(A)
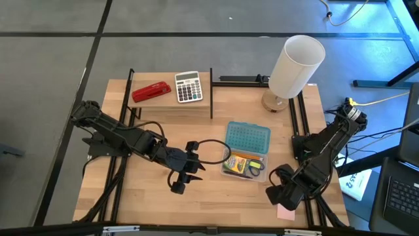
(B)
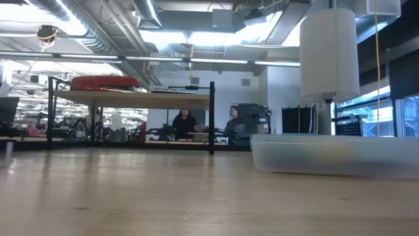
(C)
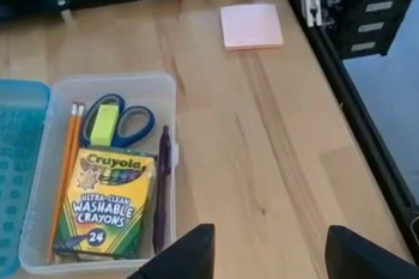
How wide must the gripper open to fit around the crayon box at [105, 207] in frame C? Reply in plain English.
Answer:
7.6cm
